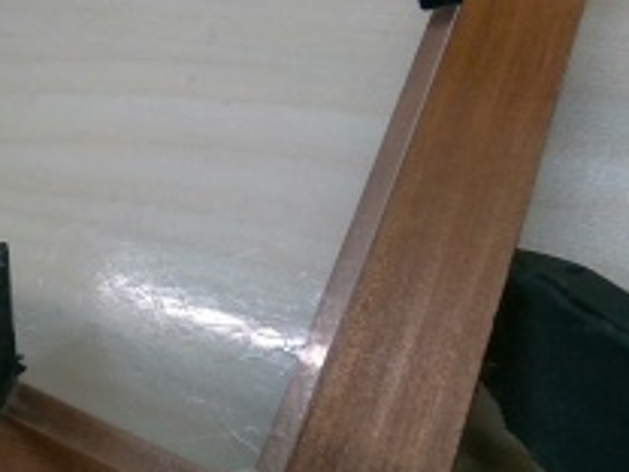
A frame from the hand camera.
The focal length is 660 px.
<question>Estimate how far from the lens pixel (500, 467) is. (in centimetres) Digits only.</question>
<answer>12.0</answer>
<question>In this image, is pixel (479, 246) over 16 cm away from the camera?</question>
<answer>No</answer>
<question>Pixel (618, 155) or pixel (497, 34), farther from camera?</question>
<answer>pixel (618, 155)</answer>
